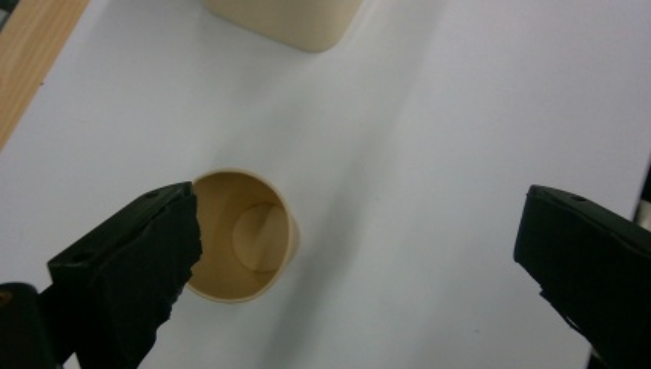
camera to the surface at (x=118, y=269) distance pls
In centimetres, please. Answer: 6.0 cm.
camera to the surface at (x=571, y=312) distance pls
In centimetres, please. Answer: 7.4 cm.
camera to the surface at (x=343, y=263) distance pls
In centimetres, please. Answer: 26.0 cm.
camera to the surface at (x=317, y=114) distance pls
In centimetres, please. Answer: 28.2 cm.
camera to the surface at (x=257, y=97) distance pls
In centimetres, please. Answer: 28.9 cm.
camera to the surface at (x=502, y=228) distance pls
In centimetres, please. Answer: 25.4 cm.
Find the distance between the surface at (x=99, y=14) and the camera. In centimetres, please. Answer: 31.7 cm.
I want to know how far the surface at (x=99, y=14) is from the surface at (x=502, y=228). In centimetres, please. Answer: 40.9 cm.
